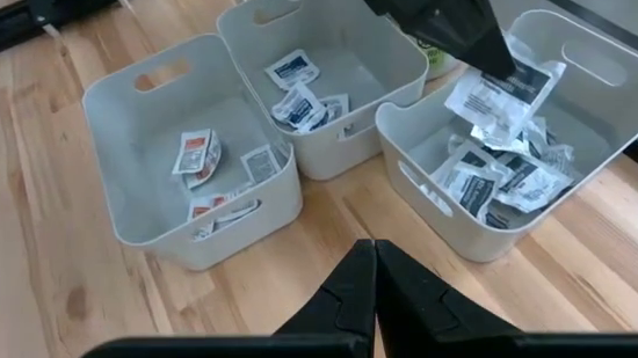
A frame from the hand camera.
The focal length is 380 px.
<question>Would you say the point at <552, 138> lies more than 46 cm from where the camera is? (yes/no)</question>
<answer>no</answer>
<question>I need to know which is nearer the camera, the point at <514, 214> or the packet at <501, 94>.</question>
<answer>packet at <501, 94></answer>
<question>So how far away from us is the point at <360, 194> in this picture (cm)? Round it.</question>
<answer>34</answer>
